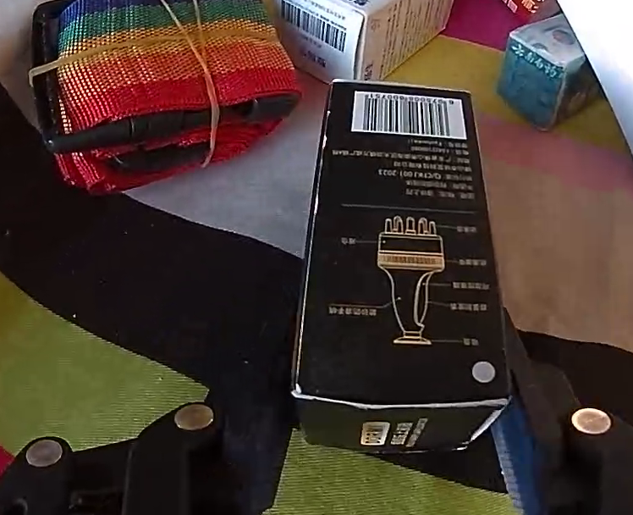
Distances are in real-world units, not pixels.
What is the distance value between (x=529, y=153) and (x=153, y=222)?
121mm

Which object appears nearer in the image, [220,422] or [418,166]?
[220,422]

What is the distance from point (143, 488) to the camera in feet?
0.222

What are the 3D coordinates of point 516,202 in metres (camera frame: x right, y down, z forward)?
(0.060, -0.016, 0.149)

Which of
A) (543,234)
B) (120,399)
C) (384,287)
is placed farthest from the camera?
(543,234)

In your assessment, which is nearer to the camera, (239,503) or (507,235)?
(239,503)

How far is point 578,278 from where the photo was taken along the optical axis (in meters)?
0.133

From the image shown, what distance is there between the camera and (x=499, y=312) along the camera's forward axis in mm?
92

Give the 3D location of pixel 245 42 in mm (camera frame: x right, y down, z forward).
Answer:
(-23, -66, 152)

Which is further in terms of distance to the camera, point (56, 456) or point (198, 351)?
point (198, 351)

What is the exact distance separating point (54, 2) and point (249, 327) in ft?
0.417

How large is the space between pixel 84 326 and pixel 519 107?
156 mm

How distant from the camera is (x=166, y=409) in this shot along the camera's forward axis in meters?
0.119

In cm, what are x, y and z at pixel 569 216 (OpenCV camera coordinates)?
(7.7, -1.1, 14.5)

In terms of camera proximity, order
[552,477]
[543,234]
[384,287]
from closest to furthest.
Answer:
[552,477], [384,287], [543,234]

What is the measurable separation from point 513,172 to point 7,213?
159 mm

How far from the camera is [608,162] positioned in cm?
15.7

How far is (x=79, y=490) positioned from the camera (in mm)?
71

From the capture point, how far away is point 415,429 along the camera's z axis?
9.3cm

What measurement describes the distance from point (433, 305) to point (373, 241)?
0.017 metres

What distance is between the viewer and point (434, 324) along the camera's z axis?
0.299 feet

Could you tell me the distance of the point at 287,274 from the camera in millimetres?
139

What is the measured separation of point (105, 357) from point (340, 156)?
79mm
